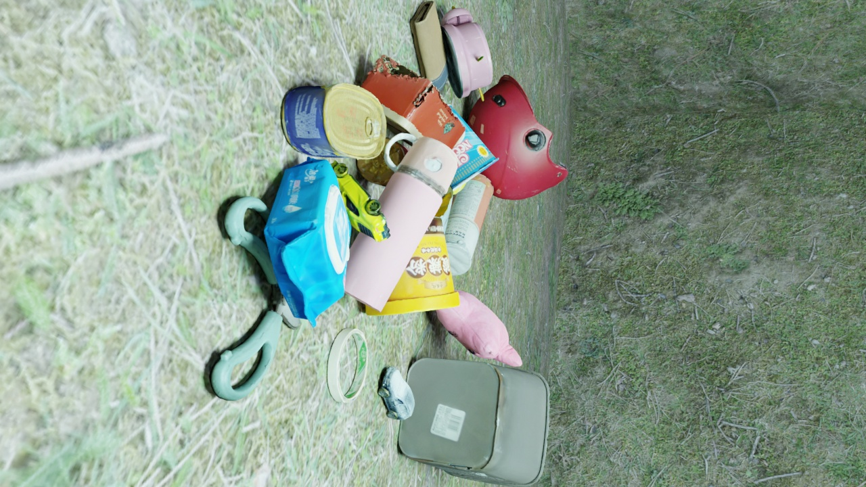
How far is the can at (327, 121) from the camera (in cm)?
64.2
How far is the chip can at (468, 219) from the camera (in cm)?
109.9
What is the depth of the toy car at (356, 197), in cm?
65.3
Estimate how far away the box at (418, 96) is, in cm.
78.2
